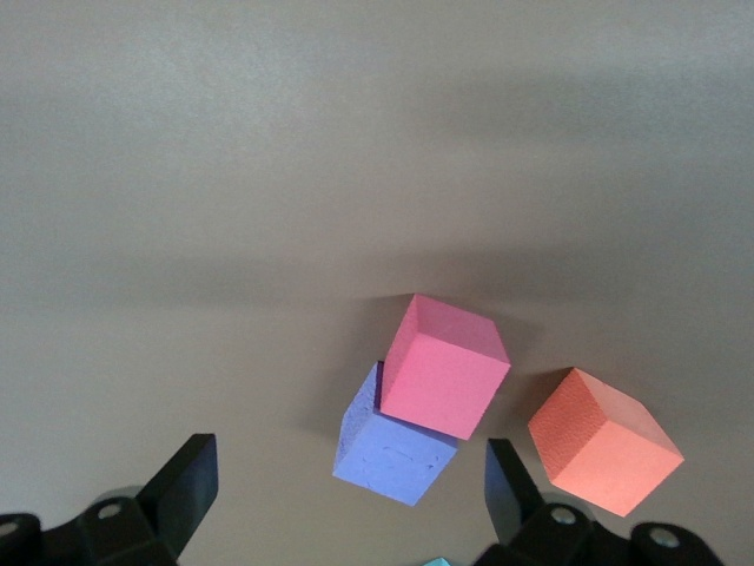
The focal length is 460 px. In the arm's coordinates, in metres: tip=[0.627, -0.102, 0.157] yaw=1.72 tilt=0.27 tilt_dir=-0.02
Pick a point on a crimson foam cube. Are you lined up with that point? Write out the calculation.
Crimson foam cube: at (445, 362)
Where the gripper would land: (376, 295)
Error right in the image ~ 0.044 m
Error up in the image ~ -0.019 m
Image right, in the arm's axes = (cos(yaw), sin(yaw)) = (cos(1.72), sin(1.72)) = (-0.149, 0.989)
Image up, in the arm's axes = (-sin(yaw), cos(yaw)) = (-0.989, -0.149)
Move = error right * image right + error up * image up = 0.044 * (-0.149, 0.989) + (-0.019) * (-0.989, -0.149) = (0.012, 0.046) m
Target = tip + move = (0.627, -0.102) + (0.012, 0.046) = (0.639, -0.056) m
Length of the move = sqrt(0.012**2 + 0.046**2) = 0.048 m
Lined up (within 0.02 m)? 0.048 >= 0.02, so no
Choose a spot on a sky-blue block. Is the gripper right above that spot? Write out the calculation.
Sky-blue block: at (391, 456)
Where the gripper would land: (376, 295)
Error right in the image ~ 0.011 m
Error up in the image ~ -0.090 m
Image right, in the arm's axes = (cos(yaw), sin(yaw)) = (cos(1.72), sin(1.72)) = (-0.149, 0.989)
Image up, in the arm's axes = (-sin(yaw), cos(yaw)) = (-0.989, -0.149)
Move = error right * image right + error up * image up = 0.011 * (-0.149, 0.989) + (-0.090) * (-0.989, -0.149) = (0.087, 0.024) m
Target = tip + move = (0.627, -0.102) + (0.087, 0.024) = (0.714, -0.078) m
Length of the move = sqrt(0.087**2 + 0.024**2) = 0.090 m
Lined up (within 0.02 m)? 0.090 >= 0.02, so no
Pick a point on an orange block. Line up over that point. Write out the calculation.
Orange block: at (606, 453)
Where the gripper would land: (376, 295)
Error right in the image ~ 0.147 m
Error up in the image ~ -0.086 m
Image right, in the arm's axes = (cos(yaw), sin(yaw)) = (cos(1.72), sin(1.72)) = (-0.149, 0.989)
Image up, in the arm's axes = (-sin(yaw), cos(yaw)) = (-0.989, -0.149)
Move = error right * image right + error up * image up = 0.147 * (-0.149, 0.989) + (-0.086) * (-0.989, -0.149) = (0.063, 0.158) m
Target = tip + move = (0.627, -0.102) + (0.063, 0.158) = (0.690, 0.056) m
Length of the move = sqrt(0.063**2 + 0.158**2) = 0.170 m
Lined up already (within 0.02 m)? 0.170 >= 0.02, so no
